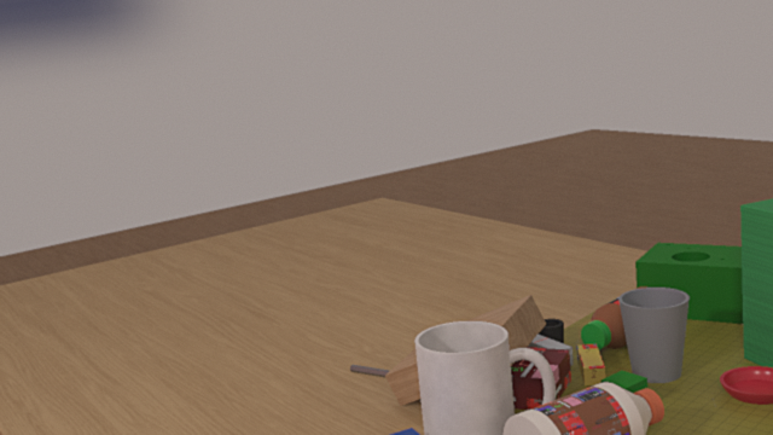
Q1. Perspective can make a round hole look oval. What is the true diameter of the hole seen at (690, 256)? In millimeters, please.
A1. Roughly 44 millimetres

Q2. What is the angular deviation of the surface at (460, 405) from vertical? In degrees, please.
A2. Roughly 0 degrees

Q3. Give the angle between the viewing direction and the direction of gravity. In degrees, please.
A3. Roughly 78 degrees

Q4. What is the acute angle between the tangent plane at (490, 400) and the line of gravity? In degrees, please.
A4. Roughly 0 degrees

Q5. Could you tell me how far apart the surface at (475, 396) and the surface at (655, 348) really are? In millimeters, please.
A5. Roughly 243 millimetres

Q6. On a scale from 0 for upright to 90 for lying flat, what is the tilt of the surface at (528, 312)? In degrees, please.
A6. Roughly 24 degrees

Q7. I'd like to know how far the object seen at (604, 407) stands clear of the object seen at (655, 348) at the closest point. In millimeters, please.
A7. Roughly 109 millimetres

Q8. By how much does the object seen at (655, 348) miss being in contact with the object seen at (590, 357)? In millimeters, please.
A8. Roughly 27 millimetres

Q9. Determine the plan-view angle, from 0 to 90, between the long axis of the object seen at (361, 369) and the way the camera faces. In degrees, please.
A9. Roughly 54 degrees

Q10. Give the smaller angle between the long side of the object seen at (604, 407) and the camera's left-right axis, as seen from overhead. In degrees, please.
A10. Roughly 30 degrees

